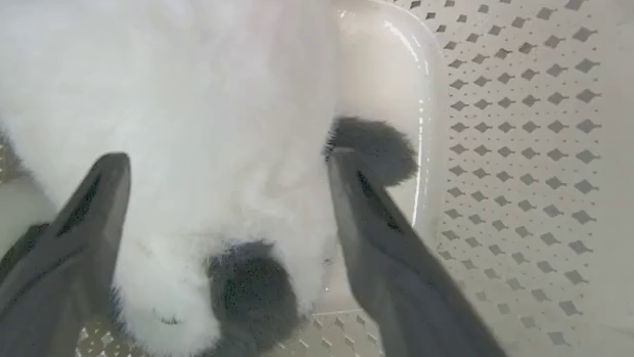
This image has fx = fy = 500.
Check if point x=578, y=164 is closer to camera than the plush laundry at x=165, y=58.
No
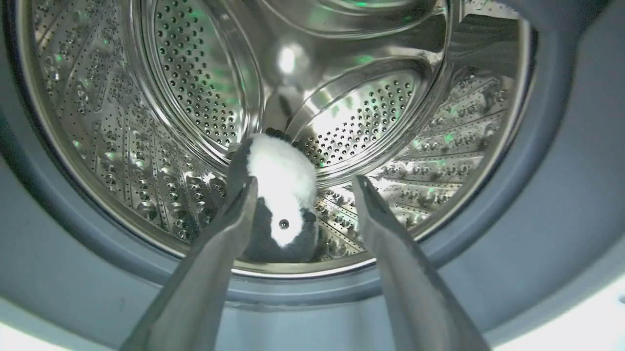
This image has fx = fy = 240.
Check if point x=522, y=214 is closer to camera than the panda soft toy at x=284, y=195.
Yes
